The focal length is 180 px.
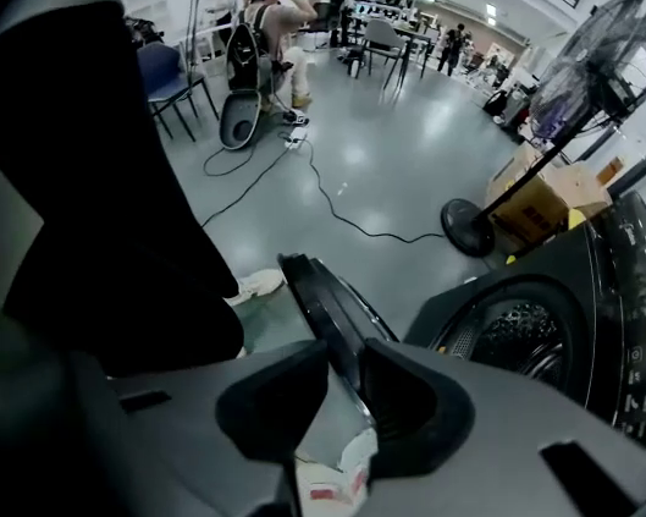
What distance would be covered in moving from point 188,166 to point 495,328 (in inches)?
71.79

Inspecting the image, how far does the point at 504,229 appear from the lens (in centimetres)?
91.0

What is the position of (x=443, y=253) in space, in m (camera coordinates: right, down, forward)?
(0.664, -0.023, 0.890)

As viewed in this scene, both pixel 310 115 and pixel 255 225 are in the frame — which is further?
pixel 310 115

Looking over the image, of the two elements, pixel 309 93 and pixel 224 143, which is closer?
pixel 224 143

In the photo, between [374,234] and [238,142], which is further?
[238,142]

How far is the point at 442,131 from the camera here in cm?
135.6

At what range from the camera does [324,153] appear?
44.63 inches

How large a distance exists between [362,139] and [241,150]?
875 millimetres

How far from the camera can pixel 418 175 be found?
3.592 ft

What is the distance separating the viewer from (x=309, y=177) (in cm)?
105.1

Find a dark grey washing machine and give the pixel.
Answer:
[617,308]

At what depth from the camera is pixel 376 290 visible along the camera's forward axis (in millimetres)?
826

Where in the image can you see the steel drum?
(513, 339)

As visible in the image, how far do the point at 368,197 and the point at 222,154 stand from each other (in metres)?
1.048

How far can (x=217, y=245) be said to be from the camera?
901mm

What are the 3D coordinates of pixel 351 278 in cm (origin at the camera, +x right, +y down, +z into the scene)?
(12.9, 9.2, 84.7)

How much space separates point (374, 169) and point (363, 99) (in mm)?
1098

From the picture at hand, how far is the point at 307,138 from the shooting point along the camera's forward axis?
1189mm

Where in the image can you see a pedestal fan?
(586,98)
